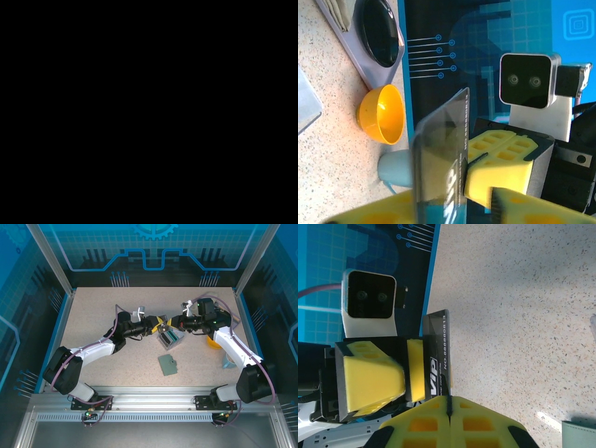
The distance from the camera to the dark credit card at (440,173) comes out to 0.078 meters.
Going straight from pixel (473,171) to the dark credit card at (440,173) covers 0.043 meters.
Pixel (533,24) and pixel (407,198) are 0.652 meters apart.
From the viewpoint of this photo, pixel (407,198) is 0.078 meters away.
Between pixel (533,24) and pixel (519,222), the one that comes first in depth is pixel (519,222).
Pixel (460,78) is at a depth of 0.679 meters.
